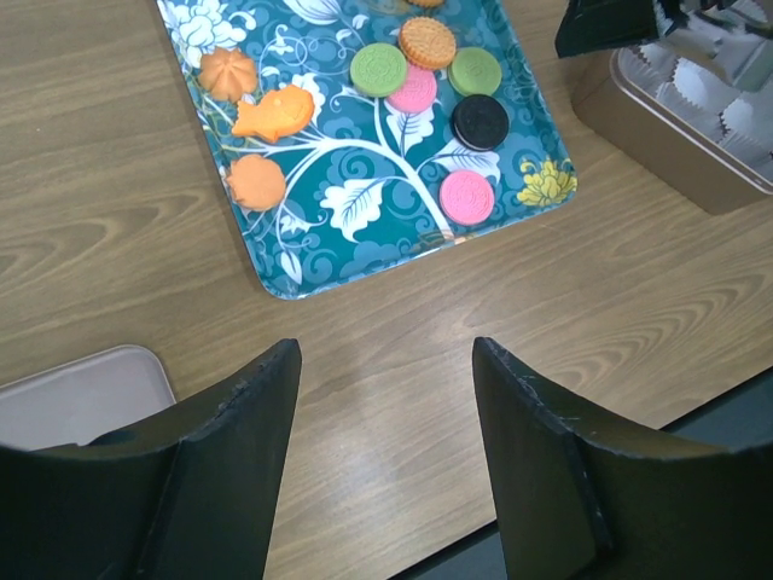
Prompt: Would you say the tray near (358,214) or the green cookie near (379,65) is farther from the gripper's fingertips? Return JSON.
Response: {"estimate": "green cookie"}

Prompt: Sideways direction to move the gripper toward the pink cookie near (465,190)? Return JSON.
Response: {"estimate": "right"}

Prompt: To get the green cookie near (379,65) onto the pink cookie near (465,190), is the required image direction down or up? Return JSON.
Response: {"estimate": "down"}

